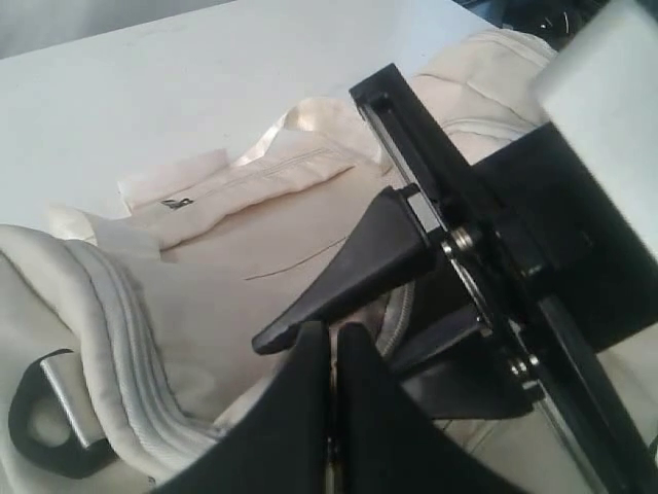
Operator: Camera-to-cream duffel bag at 248,248 range?
Options: 0.852 m | 0.390 m
Robot: 0.390 m
Operator: Determine whether the white table at 154,93 or the point at 316,49 is closer to the camera.
Options: the white table at 154,93 | the point at 316,49
Robot: the white table at 154,93
Operator: For the point at 144,110 and the point at 515,111, how much farther from the camera is the first?
Options: 0.236 m | 0.141 m
Robot: 0.236 m
Operator: For this image, determine the depth of the point at 94,71.
Options: 0.663 m | 1.224 m | 0.195 m | 0.359 m
Robot: 0.663 m
Operator: Tell me the distance from the camera to the point at 387,28.
Options: 0.347 m | 0.835 m | 0.538 m
Robot: 0.835 m
Operator: Estimate how far from the lens the point at 248,442 is.
Options: 0.071 m | 0.128 m
Robot: 0.071 m
Operator: Guess how far the point at 32,403 is from the lens.
Options: 0.768 m | 0.393 m | 0.201 m
Robot: 0.201 m
